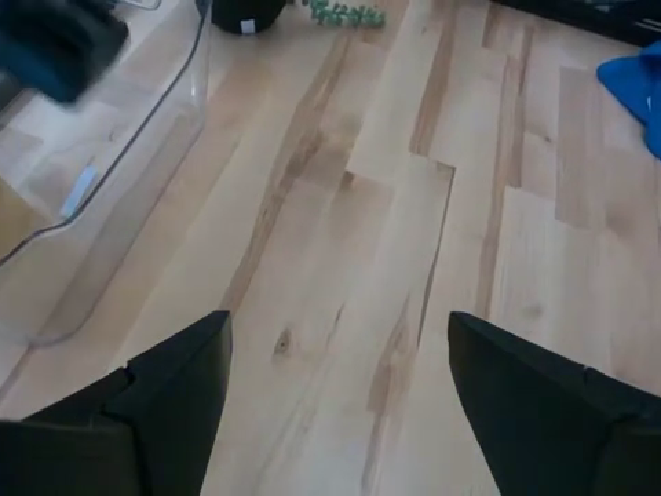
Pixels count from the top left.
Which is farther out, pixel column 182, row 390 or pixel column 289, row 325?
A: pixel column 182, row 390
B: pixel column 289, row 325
B
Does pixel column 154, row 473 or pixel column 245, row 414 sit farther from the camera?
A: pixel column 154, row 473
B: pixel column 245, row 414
B
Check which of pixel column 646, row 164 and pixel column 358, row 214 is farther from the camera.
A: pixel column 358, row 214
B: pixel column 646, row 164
B
